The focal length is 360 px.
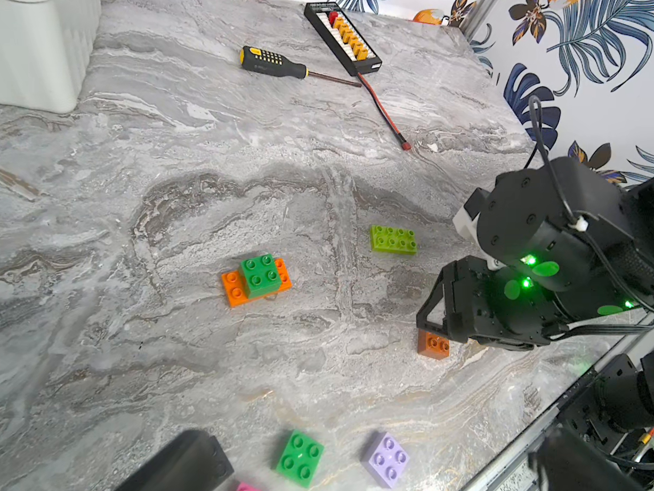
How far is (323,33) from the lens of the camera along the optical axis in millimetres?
606

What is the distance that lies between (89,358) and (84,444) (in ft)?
0.196

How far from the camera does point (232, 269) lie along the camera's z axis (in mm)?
387

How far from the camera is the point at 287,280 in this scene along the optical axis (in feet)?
1.282

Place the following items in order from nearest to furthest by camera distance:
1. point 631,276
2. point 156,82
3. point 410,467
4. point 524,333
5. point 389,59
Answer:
point 631,276, point 524,333, point 410,467, point 156,82, point 389,59

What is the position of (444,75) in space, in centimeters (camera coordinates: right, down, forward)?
(24.3, -32.4, 70.2)

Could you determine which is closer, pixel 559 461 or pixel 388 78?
pixel 559 461

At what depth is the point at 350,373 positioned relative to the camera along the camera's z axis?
14.74 inches

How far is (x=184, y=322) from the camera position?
1.152ft

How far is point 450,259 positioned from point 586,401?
25.5 centimetres

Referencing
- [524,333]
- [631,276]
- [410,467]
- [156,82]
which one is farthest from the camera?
[156,82]

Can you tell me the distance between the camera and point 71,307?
332mm

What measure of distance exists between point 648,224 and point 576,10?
2.354 ft

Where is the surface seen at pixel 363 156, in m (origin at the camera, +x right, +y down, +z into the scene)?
(0.056, -0.123, 0.521)

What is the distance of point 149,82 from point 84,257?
0.713ft

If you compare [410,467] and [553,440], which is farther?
[410,467]

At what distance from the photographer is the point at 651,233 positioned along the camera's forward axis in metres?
0.186

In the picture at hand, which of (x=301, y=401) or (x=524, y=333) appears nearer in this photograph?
(x=524, y=333)

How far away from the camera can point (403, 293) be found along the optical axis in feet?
1.432

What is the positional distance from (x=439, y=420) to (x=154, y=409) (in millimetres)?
276

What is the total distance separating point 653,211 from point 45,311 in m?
0.452

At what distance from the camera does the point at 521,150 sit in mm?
675

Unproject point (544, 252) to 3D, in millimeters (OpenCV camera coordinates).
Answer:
(132, 4, 200)
